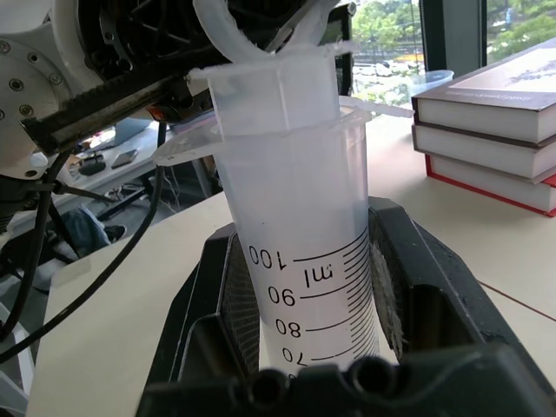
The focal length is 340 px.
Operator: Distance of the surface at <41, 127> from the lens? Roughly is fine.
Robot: approx. 8 cm
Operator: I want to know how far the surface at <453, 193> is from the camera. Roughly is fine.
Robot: approx. 43 cm
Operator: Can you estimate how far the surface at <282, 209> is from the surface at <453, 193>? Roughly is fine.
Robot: approx. 42 cm
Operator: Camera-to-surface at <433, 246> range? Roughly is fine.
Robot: approx. 7 cm
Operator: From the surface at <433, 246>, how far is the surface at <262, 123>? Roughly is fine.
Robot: approx. 4 cm
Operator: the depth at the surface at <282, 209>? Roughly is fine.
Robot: approx. 7 cm
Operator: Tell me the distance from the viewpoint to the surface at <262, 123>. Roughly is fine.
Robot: approx. 7 cm
